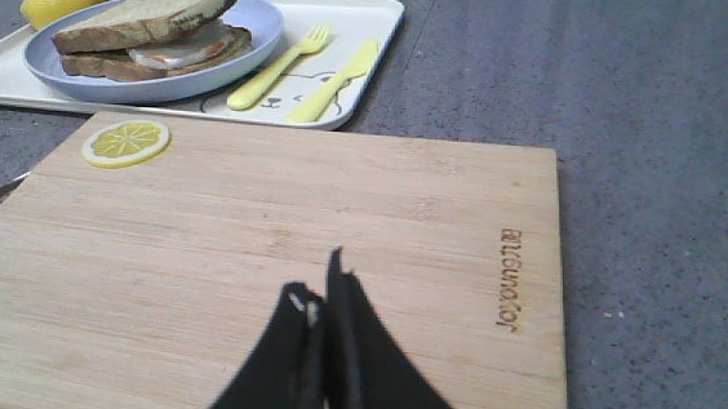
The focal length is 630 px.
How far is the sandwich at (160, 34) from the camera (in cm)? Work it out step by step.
Physical size: about 13.8 cm
Endpoints: (61, 57), (221, 20)
Size in pixels = sqrt((221 - 61)^2 + (57 - 20)^2) = 164 px
Depth = focal length * physical size / size in pixels = 630 * 13.8 / 164 = 53.0 cm
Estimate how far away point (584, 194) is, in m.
0.386
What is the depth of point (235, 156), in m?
0.417
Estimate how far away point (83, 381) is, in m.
0.277
